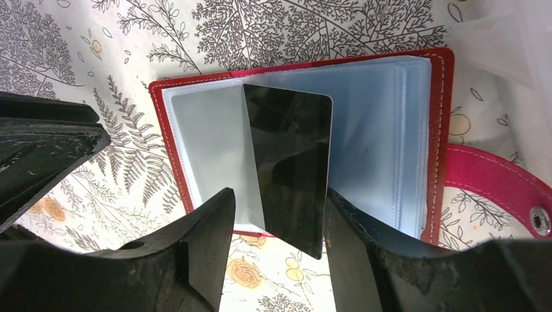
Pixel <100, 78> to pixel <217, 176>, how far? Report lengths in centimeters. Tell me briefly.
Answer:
A straight line from pixel <100, 78> to pixel <217, 176> would be 10.8 centimeters long.
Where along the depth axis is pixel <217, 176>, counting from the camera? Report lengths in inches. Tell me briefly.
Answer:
The depth of pixel <217, 176> is 6.7 inches.
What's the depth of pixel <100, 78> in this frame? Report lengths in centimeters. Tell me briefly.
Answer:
Pixel <100, 78> has a depth from the camera of 19.0 centimeters.
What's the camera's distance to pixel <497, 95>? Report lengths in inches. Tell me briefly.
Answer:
Pixel <497, 95> has a depth from the camera of 4.5 inches.
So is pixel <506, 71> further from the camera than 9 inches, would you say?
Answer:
no
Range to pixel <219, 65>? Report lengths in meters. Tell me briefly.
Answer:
The depth of pixel <219, 65> is 0.153 meters.
